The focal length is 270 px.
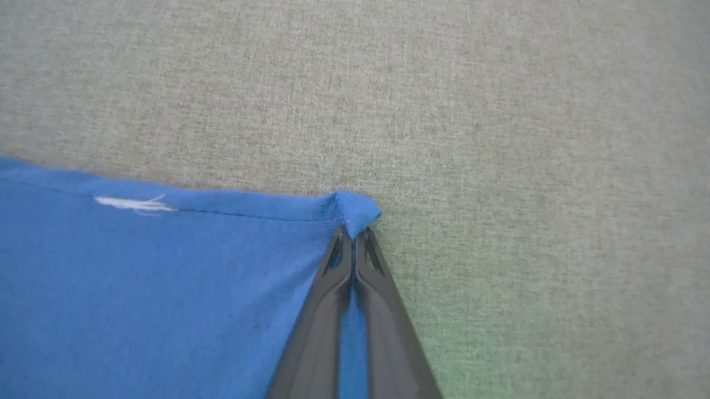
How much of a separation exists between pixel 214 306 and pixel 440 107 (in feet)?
0.369

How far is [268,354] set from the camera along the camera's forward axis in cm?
8.6

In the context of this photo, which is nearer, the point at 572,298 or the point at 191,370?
the point at 191,370

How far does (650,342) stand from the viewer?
0.342 feet

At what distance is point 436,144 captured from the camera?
111mm

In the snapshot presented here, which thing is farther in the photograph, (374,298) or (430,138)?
(430,138)

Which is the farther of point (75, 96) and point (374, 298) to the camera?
point (75, 96)

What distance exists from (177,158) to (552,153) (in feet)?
0.496

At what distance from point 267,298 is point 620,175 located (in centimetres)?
15.5

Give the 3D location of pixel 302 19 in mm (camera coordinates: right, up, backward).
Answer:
(-23, 79, -119)

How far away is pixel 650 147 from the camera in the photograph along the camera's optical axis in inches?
4.82

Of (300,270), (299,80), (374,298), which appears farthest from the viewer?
(299,80)

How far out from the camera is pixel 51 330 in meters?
0.081

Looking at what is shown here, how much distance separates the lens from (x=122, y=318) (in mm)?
84

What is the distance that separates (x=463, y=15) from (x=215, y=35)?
0.114m

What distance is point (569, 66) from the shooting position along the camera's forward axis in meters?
0.128

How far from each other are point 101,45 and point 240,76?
61 mm

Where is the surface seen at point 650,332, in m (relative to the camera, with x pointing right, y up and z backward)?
(0.122, -0.055, -0.105)

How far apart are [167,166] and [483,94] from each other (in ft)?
0.431

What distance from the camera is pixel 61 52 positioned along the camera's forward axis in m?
0.107

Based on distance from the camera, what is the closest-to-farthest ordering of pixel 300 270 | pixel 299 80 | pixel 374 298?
pixel 374 298 → pixel 300 270 → pixel 299 80

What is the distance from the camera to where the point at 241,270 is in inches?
3.53

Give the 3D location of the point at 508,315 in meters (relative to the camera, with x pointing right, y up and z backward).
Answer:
(0.057, -0.043, -0.099)
